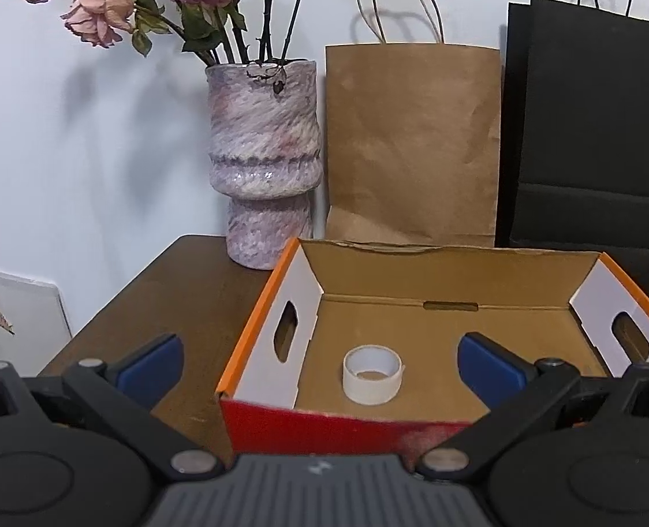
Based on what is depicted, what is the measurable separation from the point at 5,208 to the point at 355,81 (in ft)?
2.436

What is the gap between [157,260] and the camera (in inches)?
21.10

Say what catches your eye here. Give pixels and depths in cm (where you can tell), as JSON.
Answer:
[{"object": "brown paper bag", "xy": [412, 146], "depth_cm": 46.5}, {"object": "white tape roll", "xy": [371, 373]}, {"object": "open cardboard box", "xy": [439, 272], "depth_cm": 42.5}, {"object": "black paper bag", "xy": [608, 133], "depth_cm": 37.4}]

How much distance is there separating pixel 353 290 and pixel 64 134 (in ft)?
1.811

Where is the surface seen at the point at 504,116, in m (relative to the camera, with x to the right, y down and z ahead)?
(0.215, -0.172, 0.459)

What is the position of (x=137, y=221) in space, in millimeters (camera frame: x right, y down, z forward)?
(-306, -65, 656)

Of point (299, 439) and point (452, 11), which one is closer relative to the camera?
point (299, 439)

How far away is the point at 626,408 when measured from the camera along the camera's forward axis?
0.073 metres

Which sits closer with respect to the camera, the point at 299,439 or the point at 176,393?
the point at 299,439

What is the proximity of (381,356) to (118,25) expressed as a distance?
0.383 meters

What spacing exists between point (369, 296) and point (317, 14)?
0.349 m

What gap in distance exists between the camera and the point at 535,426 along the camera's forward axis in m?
0.073

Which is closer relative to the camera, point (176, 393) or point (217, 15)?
point (176, 393)

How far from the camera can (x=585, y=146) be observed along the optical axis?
38.5 centimetres

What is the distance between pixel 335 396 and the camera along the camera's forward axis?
328 millimetres

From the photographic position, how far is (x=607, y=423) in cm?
6.3

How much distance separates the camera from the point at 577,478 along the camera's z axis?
5.1cm

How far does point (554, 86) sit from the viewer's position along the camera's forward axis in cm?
36.9
